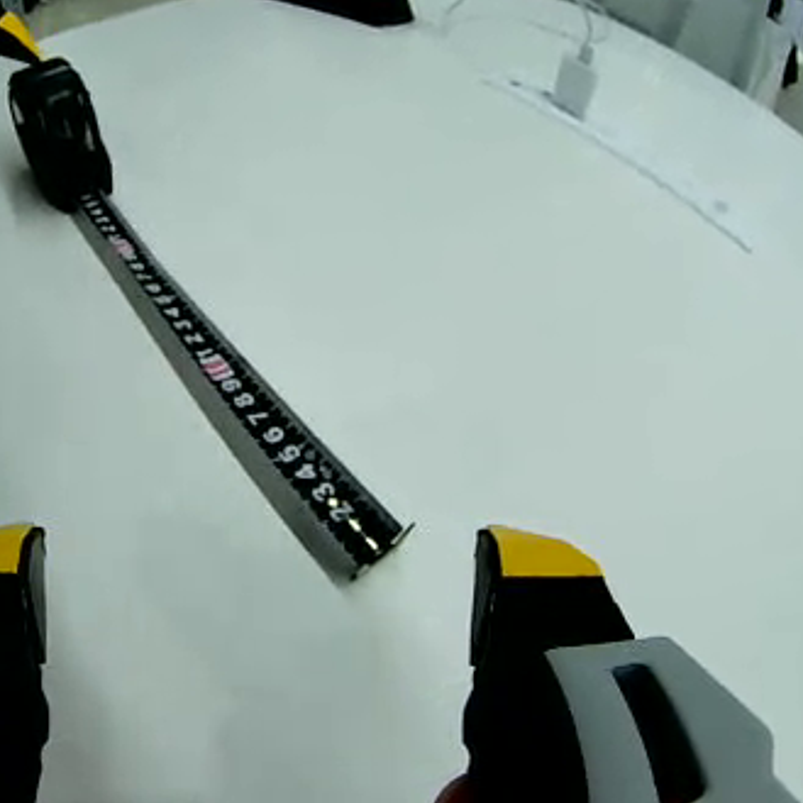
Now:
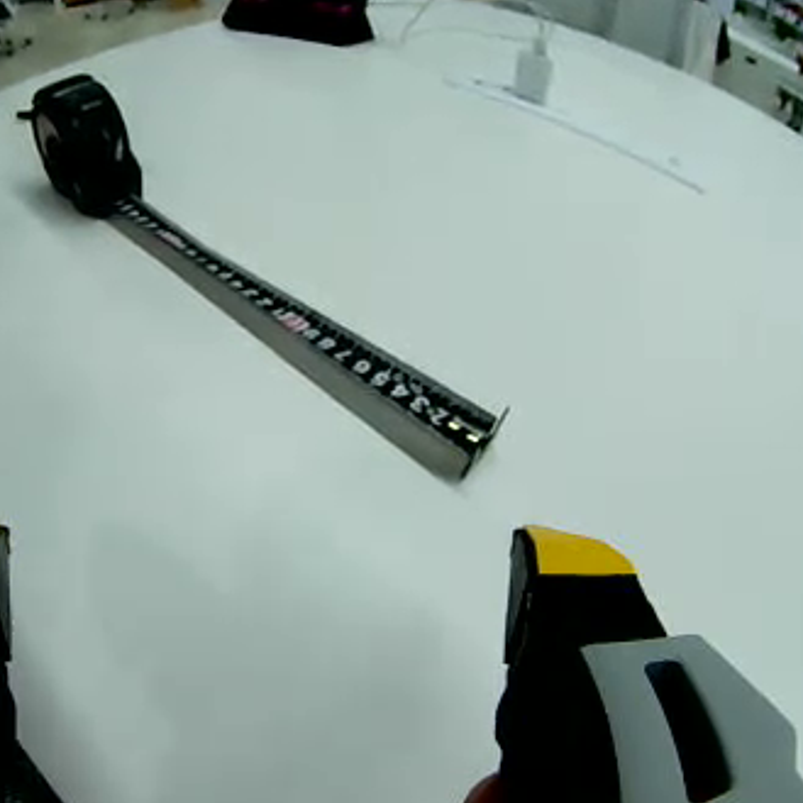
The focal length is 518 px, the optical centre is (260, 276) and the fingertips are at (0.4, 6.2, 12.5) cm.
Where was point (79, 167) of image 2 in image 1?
[47, 157]
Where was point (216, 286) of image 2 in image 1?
[152, 311]
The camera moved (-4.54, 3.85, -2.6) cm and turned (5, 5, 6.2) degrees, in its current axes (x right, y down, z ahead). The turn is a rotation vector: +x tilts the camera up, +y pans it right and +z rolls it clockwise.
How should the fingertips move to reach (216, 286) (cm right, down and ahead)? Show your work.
Match in image 1: (152, 311)
Lens distortion: small
Without the rotation = (152, 311) rotated by (-5, -5, -6.2) degrees = (110, 372)
Disparity in x = 110 - 216 = -106 px
Pixels from centre = 110 - 260 = -150 px
Depth = (focal length * move right - pixels from centre * move ahead) / disparity = (518 * (-4.54) - (-150) * (-2.6)) / (-106) = (-2351.72 - 390) / (-106) = -2741.72 / (-106) = 25.9 cm
Right of the camera = (x - centre x) * depth / focal length = (216 - 260) * 25.9 / 518 = -2.2 cm
Down from the camera = (y - centre y) * depth / focal length = (286 - 276) * 25.9 / 518 = 0.5 cm
From the fingertips = (right, down, depth) - fingertips = (-2.2, 0.5, 25.9) - (0.4, 6.2, 12.5) = (-2.6, -5.7, 13.4) cm
Between the fingers? no
